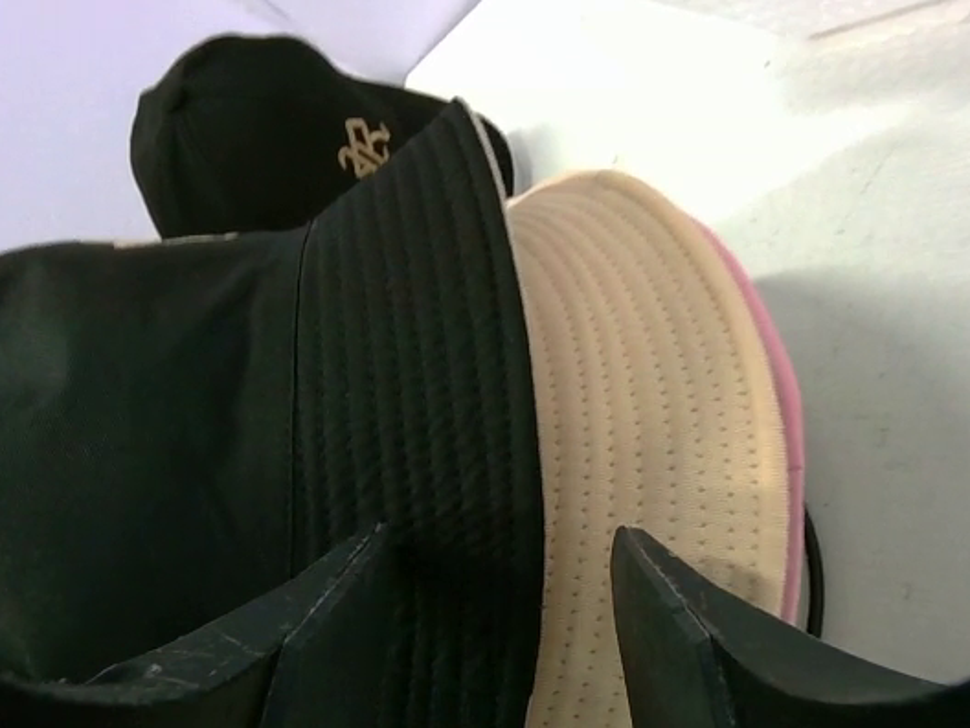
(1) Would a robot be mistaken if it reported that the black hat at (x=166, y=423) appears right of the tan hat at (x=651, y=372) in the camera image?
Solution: yes
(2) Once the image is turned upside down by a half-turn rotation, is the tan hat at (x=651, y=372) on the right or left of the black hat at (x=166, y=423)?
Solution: left
